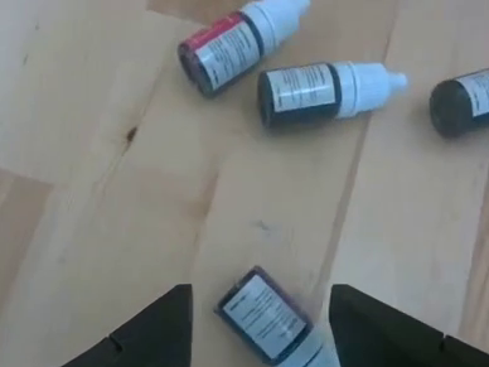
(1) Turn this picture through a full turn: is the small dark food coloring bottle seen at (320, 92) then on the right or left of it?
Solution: right
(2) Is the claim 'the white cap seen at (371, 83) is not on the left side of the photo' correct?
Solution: yes
